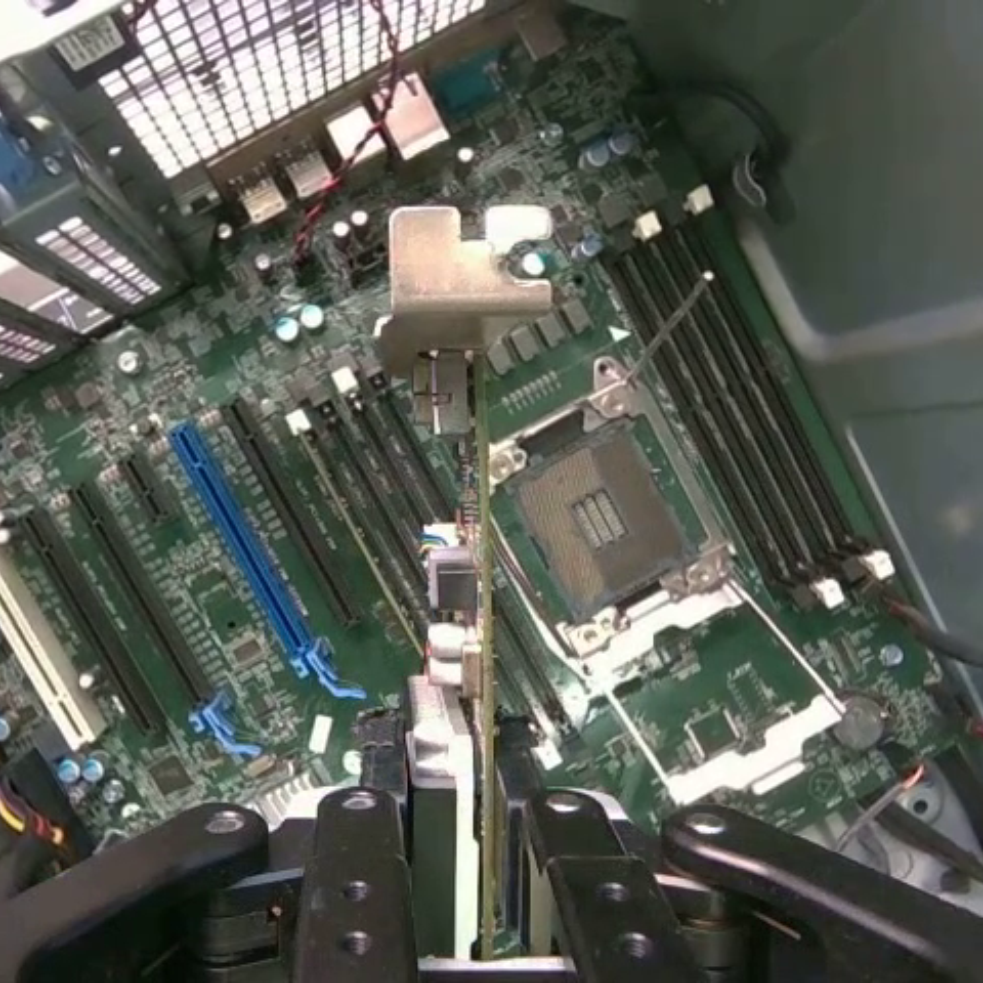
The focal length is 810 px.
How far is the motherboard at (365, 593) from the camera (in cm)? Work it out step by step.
True size ~ 30.3 cm
Opposite edges: (58, 764), (790, 357)
Size in pixels = sqrt((790 - 58)**2 + (764 - 357)**2) = 838 px
Depth = focal length * true size / size in pixels = 810 * 30.3 / 838 = 29.3 cm
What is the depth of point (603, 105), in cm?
28.6
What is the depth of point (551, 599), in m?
0.293
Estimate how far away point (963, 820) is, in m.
0.325
